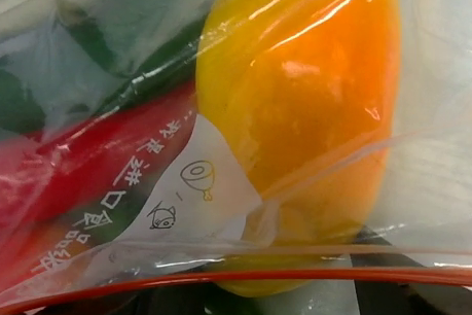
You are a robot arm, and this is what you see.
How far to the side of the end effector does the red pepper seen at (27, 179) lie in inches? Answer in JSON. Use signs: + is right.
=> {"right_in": -3.2}
